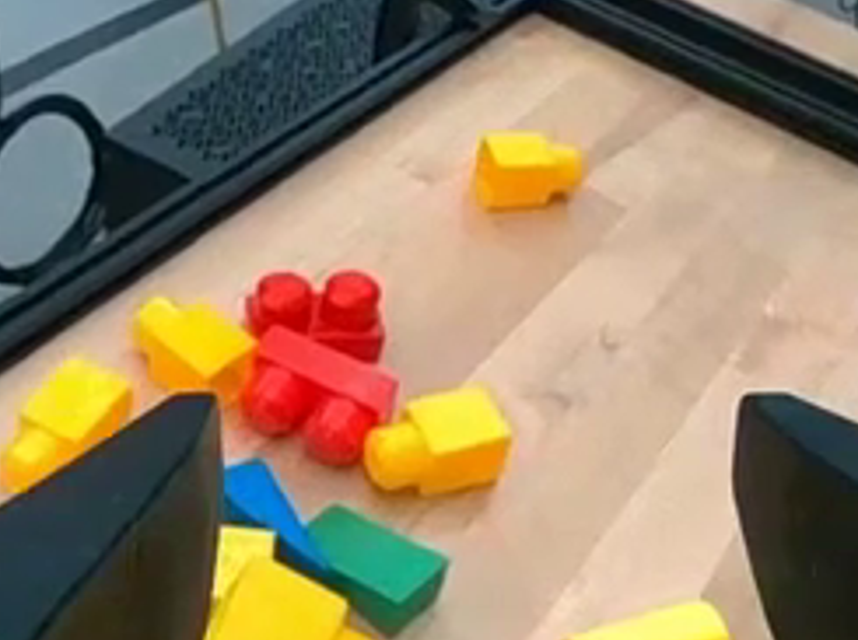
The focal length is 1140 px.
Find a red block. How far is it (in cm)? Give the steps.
Location: (313, 393)
Edges: (254, 372), (376, 425)
Size in the image = √((376 - 254)² + (425 - 372)²) = 133 px
Physical size ≈ 5.8 cm
Distance = focal length × physical size / size in the image = 1140 × 5.8 / 133 = 49.7 cm
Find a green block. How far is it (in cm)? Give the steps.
Location: (390, 571)
Edges: (320, 548), (430, 603)
Size in the image = √((430 - 320)² + (603 - 548)²) = 123 px
Physical size ≈ 4.7 cm
Distance = focal length × physical size / size in the image = 1140 × 4.7 / 123 = 43.6 cm
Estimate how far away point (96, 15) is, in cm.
220.5
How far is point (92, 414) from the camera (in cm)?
46.0
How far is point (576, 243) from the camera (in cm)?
63.6
